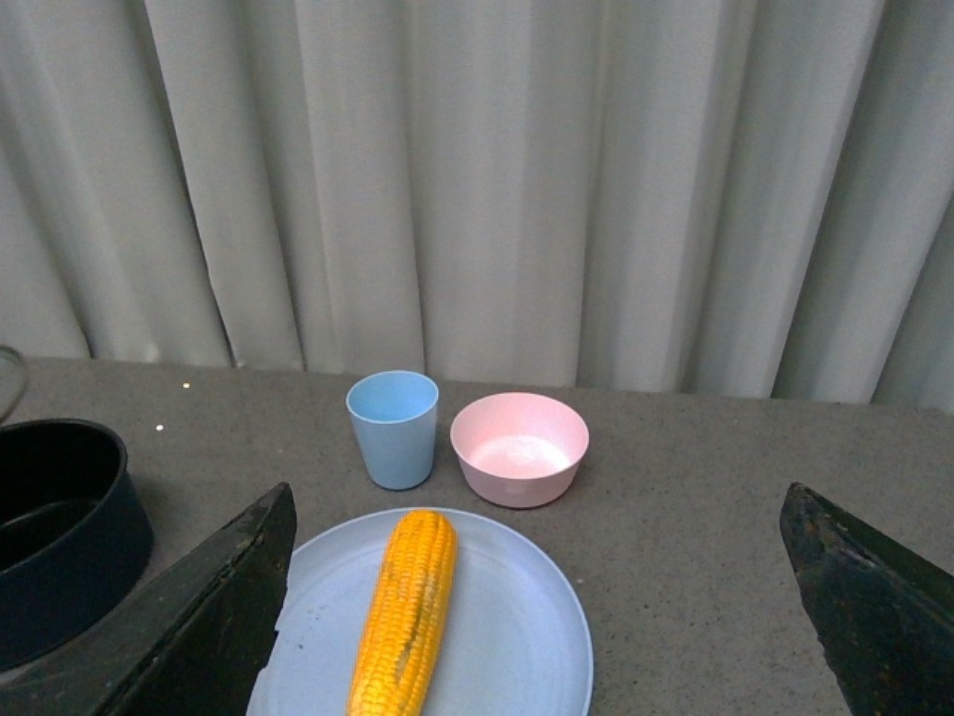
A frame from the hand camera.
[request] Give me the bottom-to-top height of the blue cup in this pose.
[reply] I'd say 82 millimetres.
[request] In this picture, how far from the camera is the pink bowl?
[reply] Estimated at 556 millimetres.
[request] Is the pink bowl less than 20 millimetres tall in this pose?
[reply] no
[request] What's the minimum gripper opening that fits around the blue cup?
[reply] 65 millimetres or so.
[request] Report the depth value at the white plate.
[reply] Depth: 386 millimetres.
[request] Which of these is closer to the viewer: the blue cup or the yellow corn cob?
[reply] The yellow corn cob is nearer.
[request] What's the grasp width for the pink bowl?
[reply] About 113 millimetres across.
